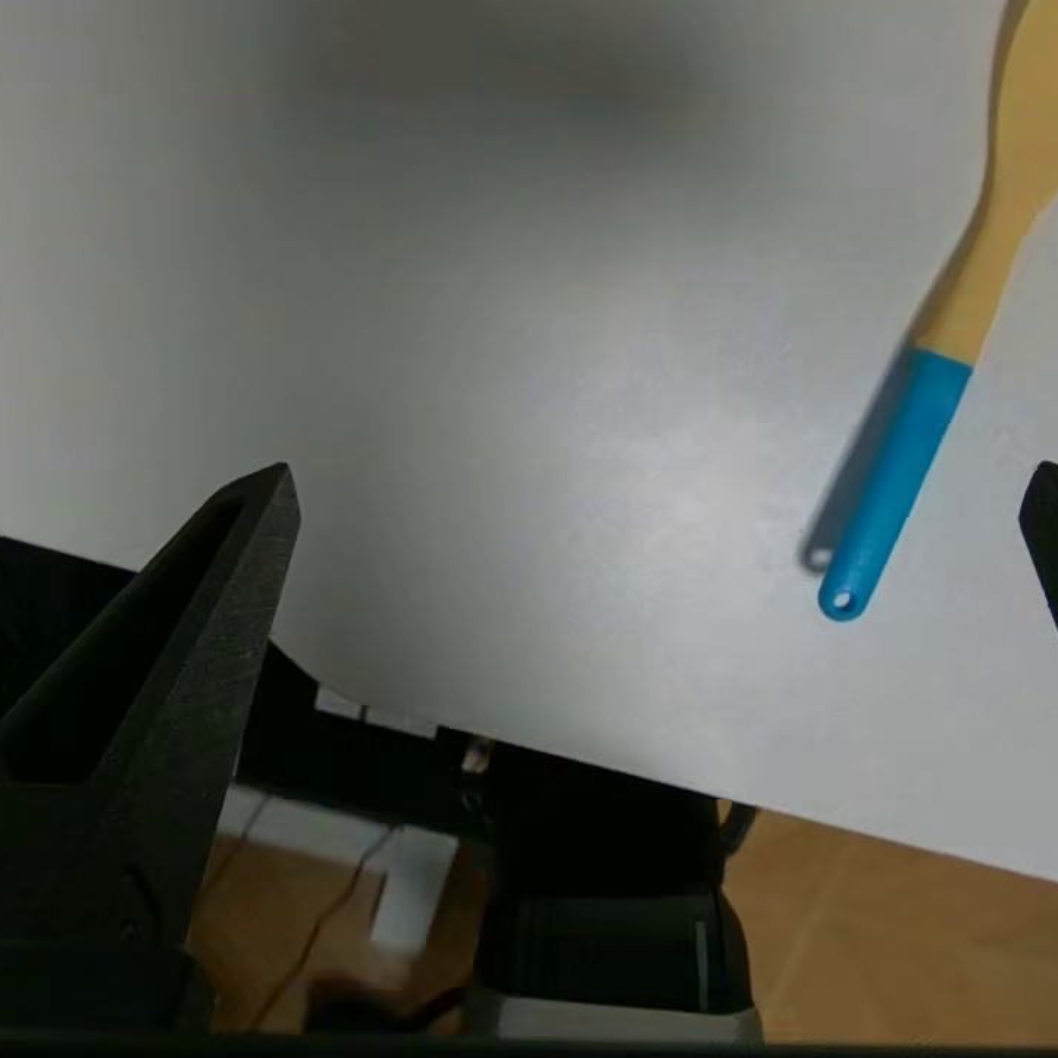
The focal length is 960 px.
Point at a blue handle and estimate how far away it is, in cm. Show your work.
Pixel: (936, 376)
Endpoints: (842, 621), (942, 355)
Span in pixels = sqrt((942 - 842)^2 + (621 - 355)^2) = 284 px
Physical span: about 7.6 cm
Depth = focal length * physical span / span in pixels = 960 * 7.6 / 284 = 25.7 cm
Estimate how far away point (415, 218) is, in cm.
24.8
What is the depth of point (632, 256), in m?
0.250
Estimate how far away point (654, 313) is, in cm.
25.6
